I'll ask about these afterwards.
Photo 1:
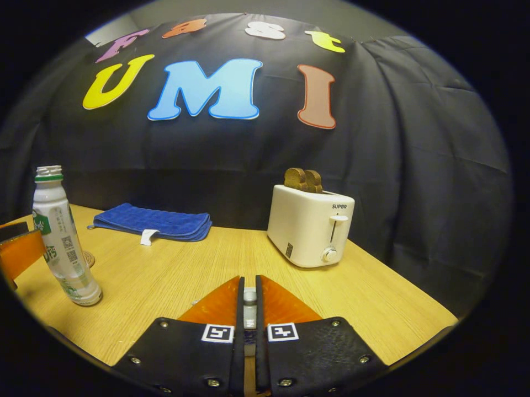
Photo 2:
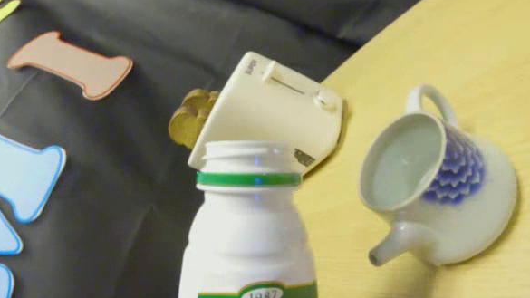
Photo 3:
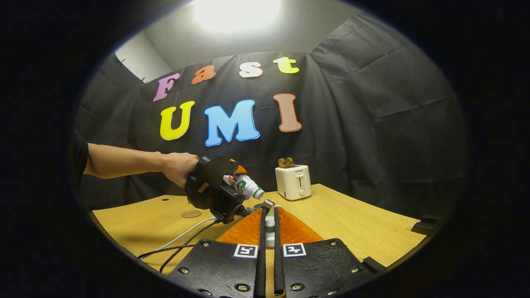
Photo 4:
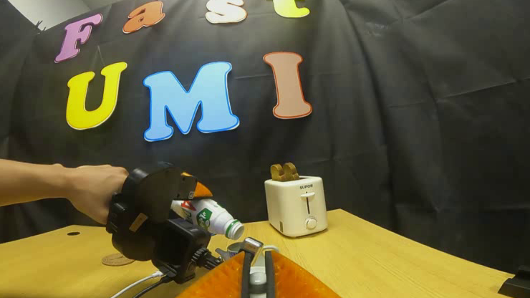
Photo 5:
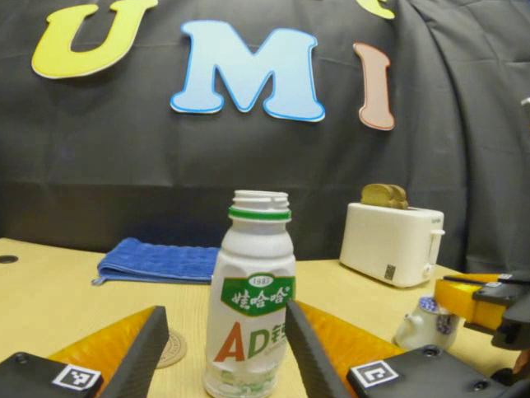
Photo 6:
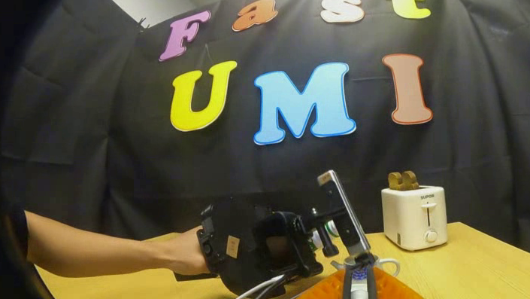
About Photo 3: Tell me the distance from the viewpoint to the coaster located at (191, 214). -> 442 mm.
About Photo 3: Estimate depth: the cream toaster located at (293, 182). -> 545 mm.
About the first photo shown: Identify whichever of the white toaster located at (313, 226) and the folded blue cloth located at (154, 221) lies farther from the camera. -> The folded blue cloth.
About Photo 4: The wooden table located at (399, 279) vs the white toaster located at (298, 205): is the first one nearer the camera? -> Yep.
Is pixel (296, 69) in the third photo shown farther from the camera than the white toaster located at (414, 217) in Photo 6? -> Yep.
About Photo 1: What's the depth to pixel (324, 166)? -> 570 mm.
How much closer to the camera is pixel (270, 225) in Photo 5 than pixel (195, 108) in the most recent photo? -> 811 mm.
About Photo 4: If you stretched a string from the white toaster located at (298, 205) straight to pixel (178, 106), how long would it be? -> 583 mm.
